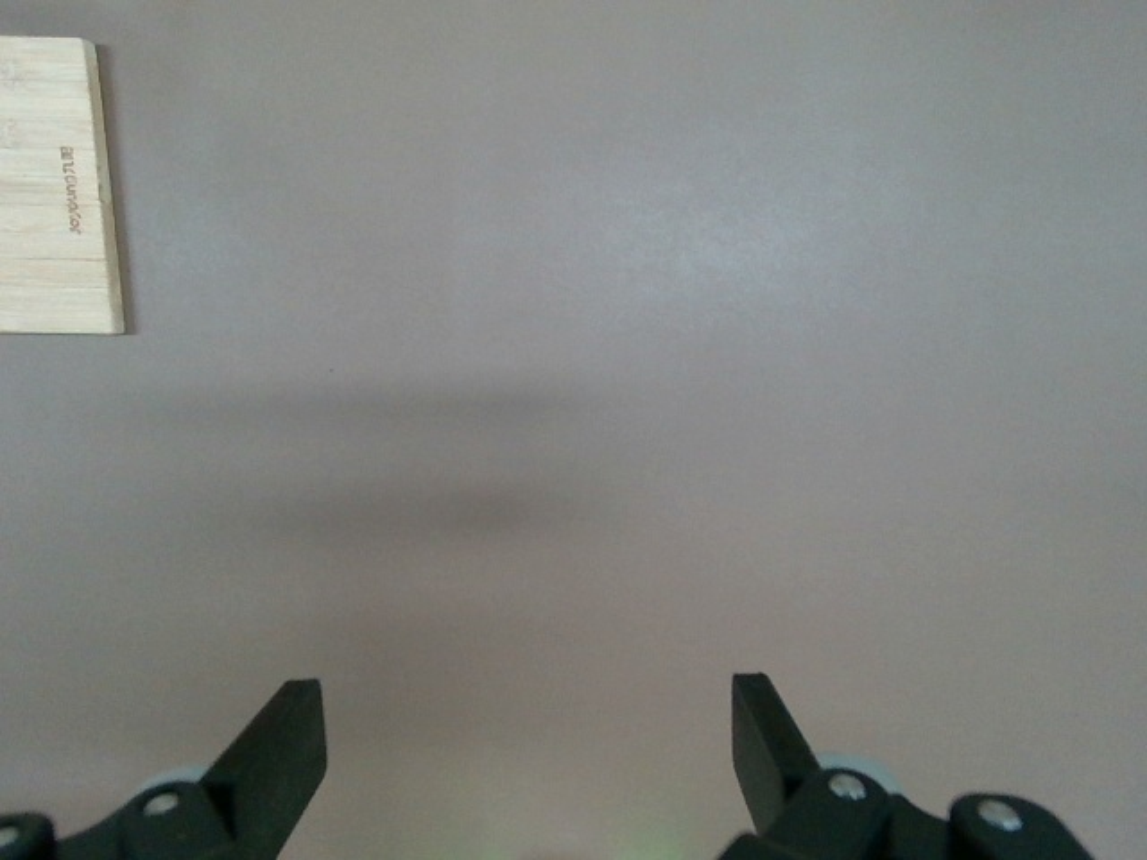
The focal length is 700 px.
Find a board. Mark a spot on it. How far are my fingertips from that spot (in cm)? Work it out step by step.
Where the fingertips would meet: pixel (532, 685), depth ~ 16.4 cm
Board: pixel (54, 197), depth ~ 57.7 cm
Forward = object depth - fingertip depth = 57.7 - 16.4 = 41.3 cm
Right of the fingertips ~ -42.8 cm
Down from the fingertips ~ -25.7 cm
Total distance = sqrt(forward**2 + right**2 + down**2) = sqrt(41.3**2 + (-42.8)**2 + (-25.7)**2) = 64.8 cm
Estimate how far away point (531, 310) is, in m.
0.60
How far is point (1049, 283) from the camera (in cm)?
58.6
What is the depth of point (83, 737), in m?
0.69
